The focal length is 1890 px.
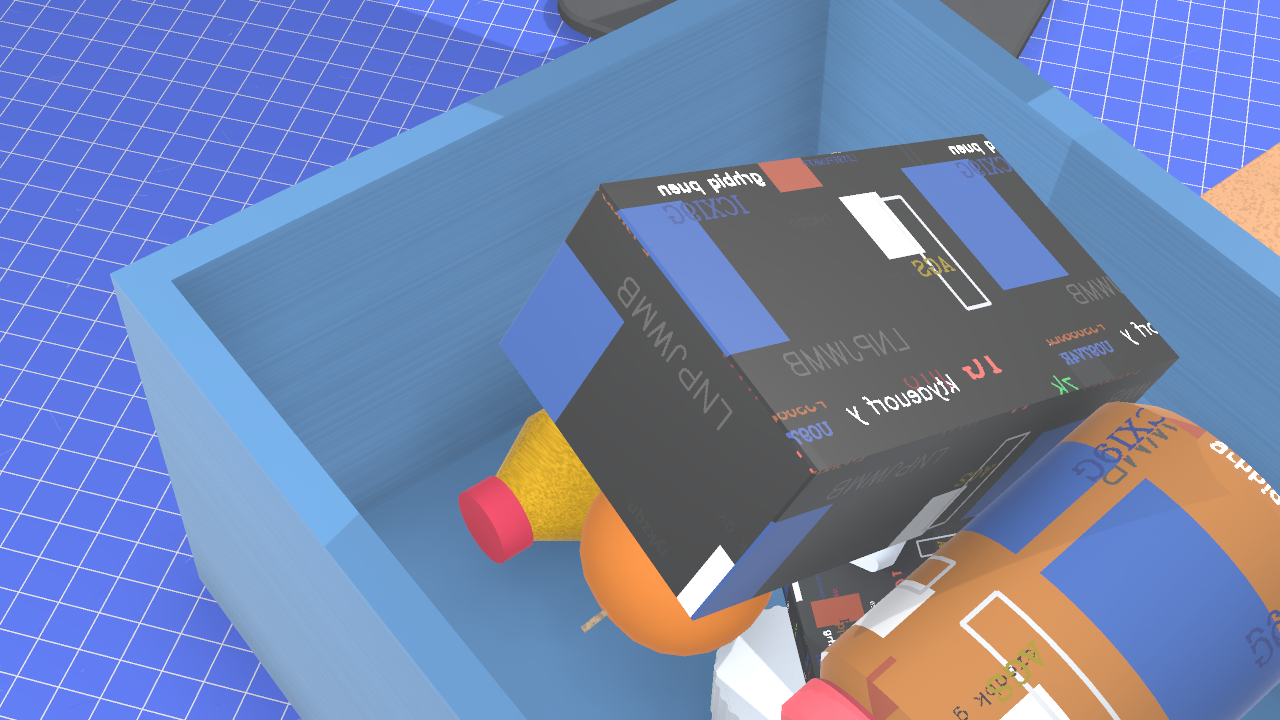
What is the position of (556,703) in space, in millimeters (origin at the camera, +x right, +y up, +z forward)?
(-30, -124, 680)

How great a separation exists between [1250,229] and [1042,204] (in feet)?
0.631

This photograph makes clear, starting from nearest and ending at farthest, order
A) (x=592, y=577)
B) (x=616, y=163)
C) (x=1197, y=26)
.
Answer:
(x=592, y=577) < (x=616, y=163) < (x=1197, y=26)

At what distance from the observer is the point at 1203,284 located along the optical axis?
24.13 inches

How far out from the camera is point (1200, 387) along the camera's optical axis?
0.638 meters

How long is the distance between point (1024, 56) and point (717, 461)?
50.9 cm

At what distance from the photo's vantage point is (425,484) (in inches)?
29.22

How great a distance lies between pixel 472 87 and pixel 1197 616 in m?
0.510

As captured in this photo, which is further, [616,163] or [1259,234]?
[1259,234]

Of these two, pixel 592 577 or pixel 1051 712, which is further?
pixel 592 577

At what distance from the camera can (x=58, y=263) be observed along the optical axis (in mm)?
822

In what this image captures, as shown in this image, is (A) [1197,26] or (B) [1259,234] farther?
(A) [1197,26]

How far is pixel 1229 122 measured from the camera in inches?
35.09

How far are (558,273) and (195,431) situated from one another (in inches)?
6.10

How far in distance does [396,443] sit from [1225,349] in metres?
0.303

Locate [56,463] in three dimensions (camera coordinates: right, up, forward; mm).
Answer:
(-233, -41, 752)

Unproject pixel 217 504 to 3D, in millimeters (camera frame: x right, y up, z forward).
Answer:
(-139, -47, 618)

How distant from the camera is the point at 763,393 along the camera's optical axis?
460mm

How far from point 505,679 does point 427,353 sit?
0.122m

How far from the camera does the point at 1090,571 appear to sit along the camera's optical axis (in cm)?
48.8

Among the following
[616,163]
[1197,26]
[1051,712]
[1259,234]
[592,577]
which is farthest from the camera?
[1197,26]

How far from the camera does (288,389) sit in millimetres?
655

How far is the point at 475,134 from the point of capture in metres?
0.631
